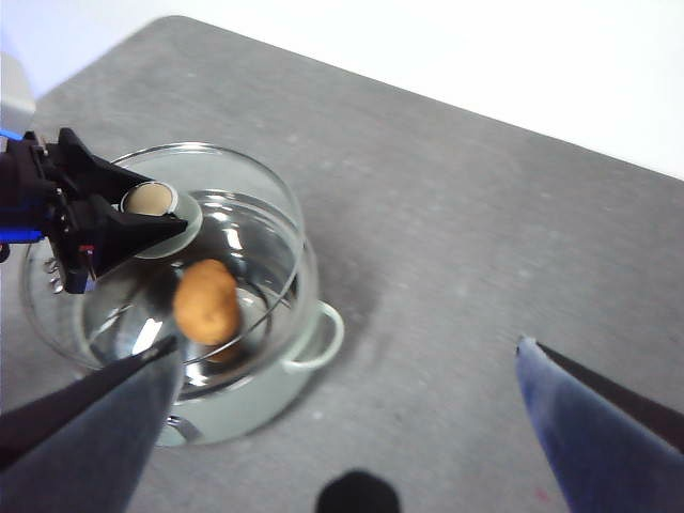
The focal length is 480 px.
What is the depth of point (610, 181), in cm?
72.5
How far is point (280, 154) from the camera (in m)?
0.75
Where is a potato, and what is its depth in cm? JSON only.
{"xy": [207, 302], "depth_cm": 48.4}
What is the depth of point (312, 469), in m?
0.49
